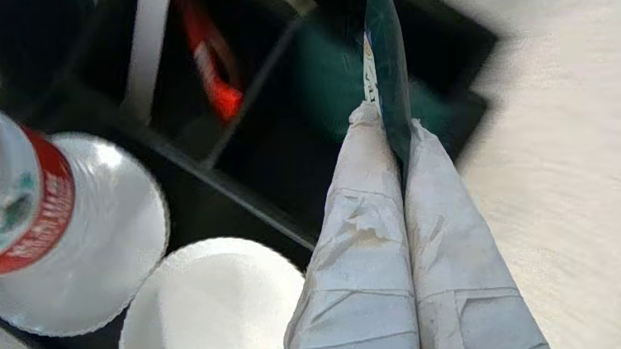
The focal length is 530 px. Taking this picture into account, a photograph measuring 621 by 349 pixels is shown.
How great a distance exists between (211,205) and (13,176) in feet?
0.399

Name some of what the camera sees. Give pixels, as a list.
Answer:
- sachet (386, 57)

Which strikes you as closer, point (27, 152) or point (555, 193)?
point (27, 152)

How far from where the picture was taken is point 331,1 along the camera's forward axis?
0.264m

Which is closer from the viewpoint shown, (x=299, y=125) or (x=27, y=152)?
(x=27, y=152)

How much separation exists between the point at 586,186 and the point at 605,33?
0.101m

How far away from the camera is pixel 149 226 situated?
0.950ft

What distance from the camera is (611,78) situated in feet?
1.046

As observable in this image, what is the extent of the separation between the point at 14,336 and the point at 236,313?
11.8 centimetres

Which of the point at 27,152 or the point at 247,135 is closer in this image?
the point at 27,152

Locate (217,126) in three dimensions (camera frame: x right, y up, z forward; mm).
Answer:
(-53, 27, 311)

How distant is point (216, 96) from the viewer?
0.259 metres

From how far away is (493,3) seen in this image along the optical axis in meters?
0.330

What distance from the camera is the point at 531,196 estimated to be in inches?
12.11

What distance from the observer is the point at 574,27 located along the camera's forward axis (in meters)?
0.326

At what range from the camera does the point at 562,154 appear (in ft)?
1.022

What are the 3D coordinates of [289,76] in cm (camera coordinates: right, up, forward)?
(-1.0, 4.8, 26.2)

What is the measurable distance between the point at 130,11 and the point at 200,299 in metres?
0.152
